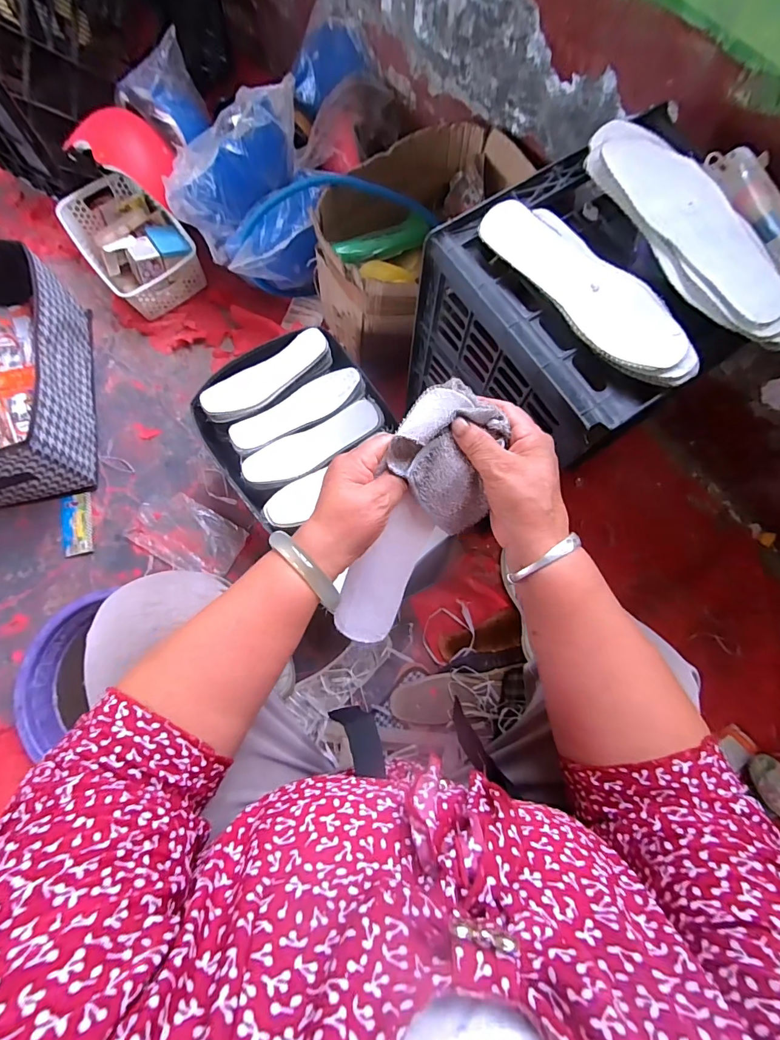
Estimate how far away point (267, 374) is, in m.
0.701
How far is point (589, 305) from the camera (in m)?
0.412
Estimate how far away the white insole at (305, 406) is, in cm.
70.2
